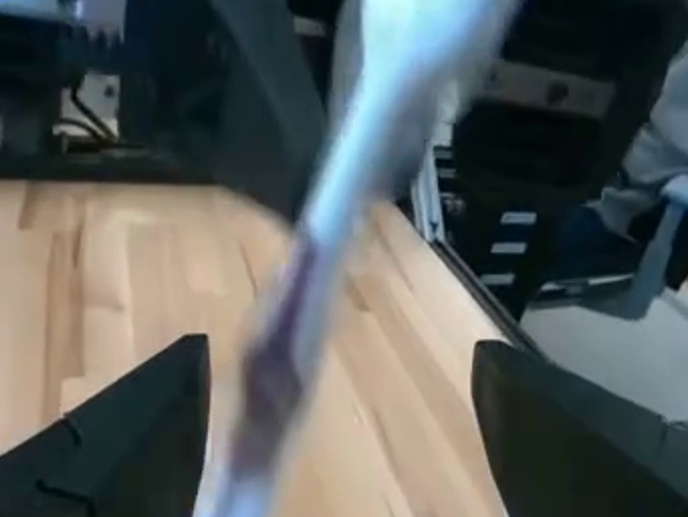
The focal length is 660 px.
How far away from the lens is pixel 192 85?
5.74 inches

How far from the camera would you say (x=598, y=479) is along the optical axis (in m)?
0.07

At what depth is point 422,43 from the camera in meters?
0.09

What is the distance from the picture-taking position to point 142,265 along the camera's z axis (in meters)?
0.53

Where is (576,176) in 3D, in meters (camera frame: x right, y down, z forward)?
(0.062, -0.022, 0.182)

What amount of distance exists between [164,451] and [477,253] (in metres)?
0.76

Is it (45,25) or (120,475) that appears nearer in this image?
(120,475)

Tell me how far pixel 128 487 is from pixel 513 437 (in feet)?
0.18

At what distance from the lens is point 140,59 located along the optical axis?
0.14 m

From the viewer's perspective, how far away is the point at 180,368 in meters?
0.09

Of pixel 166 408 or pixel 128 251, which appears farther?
pixel 128 251

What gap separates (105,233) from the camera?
0.56 metres

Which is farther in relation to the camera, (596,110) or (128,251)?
(128,251)

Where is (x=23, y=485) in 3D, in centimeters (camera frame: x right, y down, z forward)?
(-3.0, 2.1, 5.8)

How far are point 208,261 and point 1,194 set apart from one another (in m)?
0.21

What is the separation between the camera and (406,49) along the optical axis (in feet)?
0.31

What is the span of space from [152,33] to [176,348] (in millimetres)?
80
